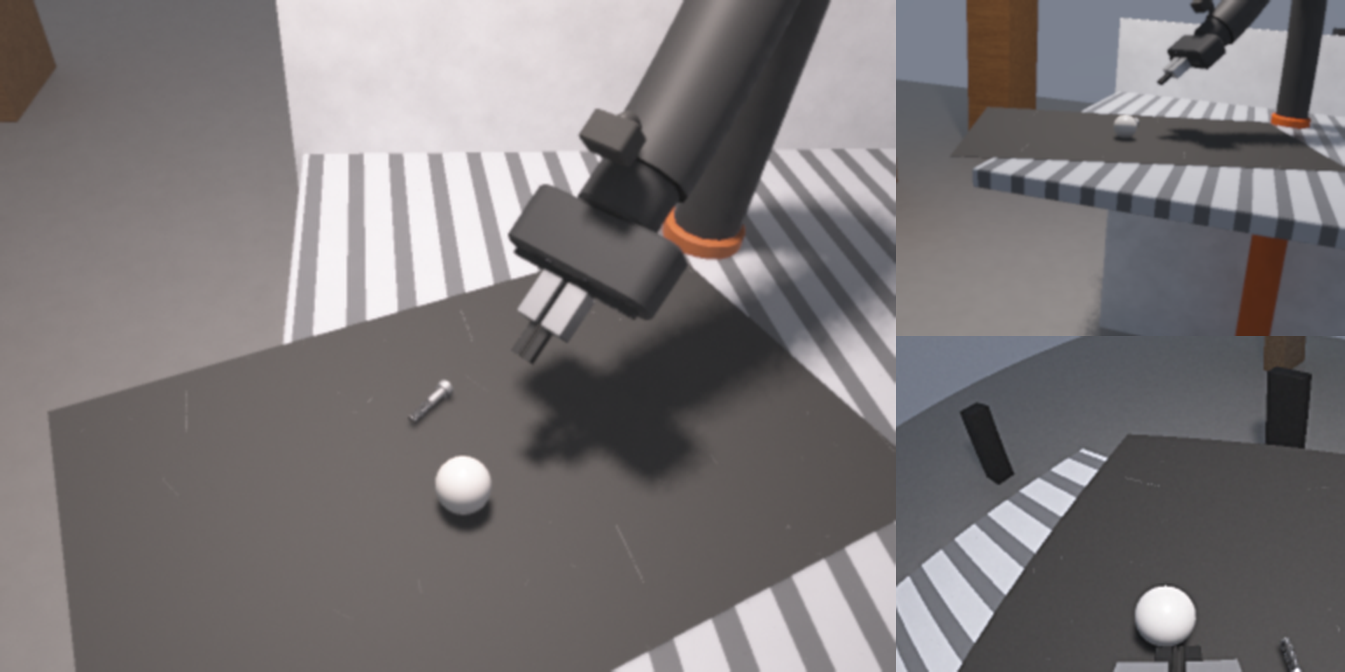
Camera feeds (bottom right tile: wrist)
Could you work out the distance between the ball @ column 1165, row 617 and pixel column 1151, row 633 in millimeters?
15 mm

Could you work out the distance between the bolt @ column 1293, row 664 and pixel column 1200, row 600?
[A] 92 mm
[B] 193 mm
[A]

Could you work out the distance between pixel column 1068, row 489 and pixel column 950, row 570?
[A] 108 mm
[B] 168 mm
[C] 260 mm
[B]

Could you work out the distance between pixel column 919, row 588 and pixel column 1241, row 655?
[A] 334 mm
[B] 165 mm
[A]

